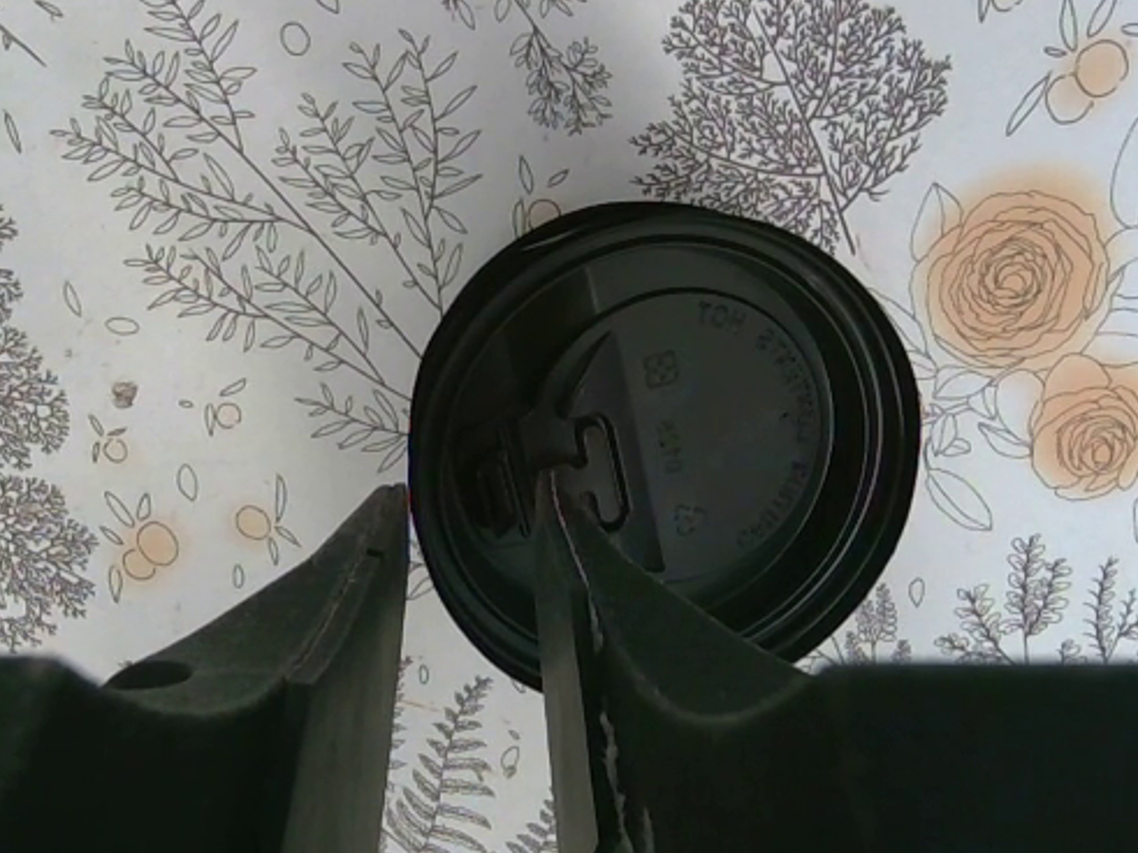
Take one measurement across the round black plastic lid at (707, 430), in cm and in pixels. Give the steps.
Real size ≈ 9.8 cm
Edges: (410, 462), (917, 408)
Size in pixels = √((917 - 410)² + (462 - 408)²) = 510 px
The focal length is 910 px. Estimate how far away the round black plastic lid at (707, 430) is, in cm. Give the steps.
Distance = focal length × real size / size in pixels = 910 × 9.8 / 510 = 17.5 cm
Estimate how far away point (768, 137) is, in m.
0.186
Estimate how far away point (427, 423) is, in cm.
17.6
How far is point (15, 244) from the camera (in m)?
0.198
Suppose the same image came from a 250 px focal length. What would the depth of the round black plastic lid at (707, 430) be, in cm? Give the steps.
Distance = focal length × real size / size in pixels = 250 × 9.8 / 510 = 4.8 cm
